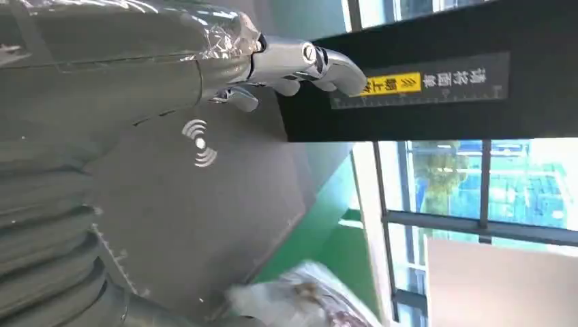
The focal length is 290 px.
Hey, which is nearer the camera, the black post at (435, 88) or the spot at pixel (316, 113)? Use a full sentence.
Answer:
Of the black post at (435, 88) and the spot at pixel (316, 113), nearest the camera position is the black post at (435, 88).
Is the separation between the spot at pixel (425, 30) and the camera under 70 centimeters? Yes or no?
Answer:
Yes.
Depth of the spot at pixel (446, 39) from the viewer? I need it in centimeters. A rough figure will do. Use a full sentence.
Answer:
The estimated depth of the spot at pixel (446, 39) from the camera is 30 centimeters.
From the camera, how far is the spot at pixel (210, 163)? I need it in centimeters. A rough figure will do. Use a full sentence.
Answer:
In this image, the depth of the spot at pixel (210, 163) is roughly 35 centimeters.
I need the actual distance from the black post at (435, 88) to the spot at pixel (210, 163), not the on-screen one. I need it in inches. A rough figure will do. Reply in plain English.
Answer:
Straight-line distance, the black post at (435, 88) to the spot at pixel (210, 163): 11 inches.
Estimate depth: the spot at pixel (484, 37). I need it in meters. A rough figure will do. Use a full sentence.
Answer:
The spot at pixel (484, 37) appears at a camera distance of 0.28 meters.
